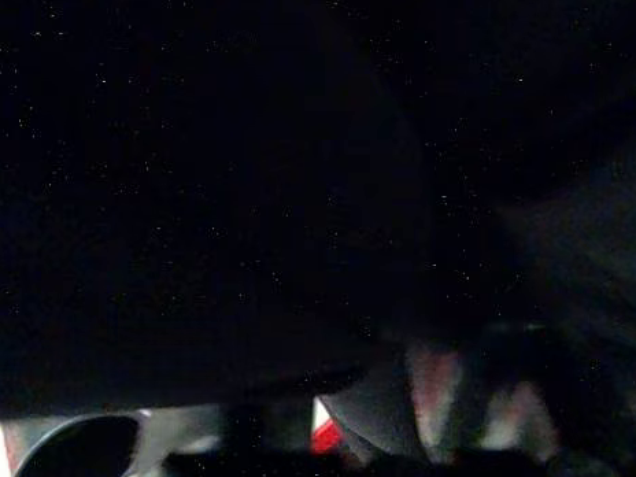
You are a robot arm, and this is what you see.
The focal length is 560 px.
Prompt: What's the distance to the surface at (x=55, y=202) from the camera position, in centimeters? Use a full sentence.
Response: The camera sees the surface at (x=55, y=202) at a depth of 6.8 cm.

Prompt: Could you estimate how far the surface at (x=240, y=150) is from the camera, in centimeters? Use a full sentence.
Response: The surface at (x=240, y=150) sits 7.8 cm from the camera.

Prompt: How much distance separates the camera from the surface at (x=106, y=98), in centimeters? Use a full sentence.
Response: The camera sees the surface at (x=106, y=98) at a depth of 7.0 cm.

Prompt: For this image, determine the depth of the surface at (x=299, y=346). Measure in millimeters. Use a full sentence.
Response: The distance from the camera to the surface at (x=299, y=346) is 82 mm.

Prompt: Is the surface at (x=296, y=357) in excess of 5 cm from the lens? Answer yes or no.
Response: yes

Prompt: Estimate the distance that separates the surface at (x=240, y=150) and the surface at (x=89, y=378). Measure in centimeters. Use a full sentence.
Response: The distance from the surface at (x=240, y=150) to the surface at (x=89, y=378) is 3.6 cm.

